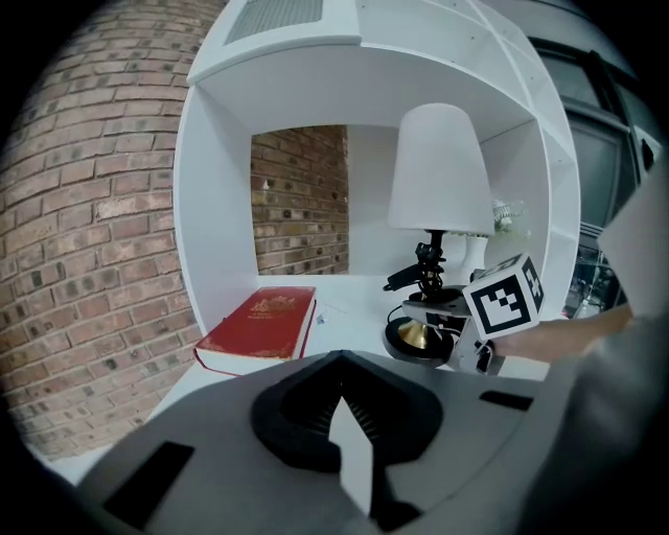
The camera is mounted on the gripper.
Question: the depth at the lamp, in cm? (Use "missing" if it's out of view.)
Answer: 14.8

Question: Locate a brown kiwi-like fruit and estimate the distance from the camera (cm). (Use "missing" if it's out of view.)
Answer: missing

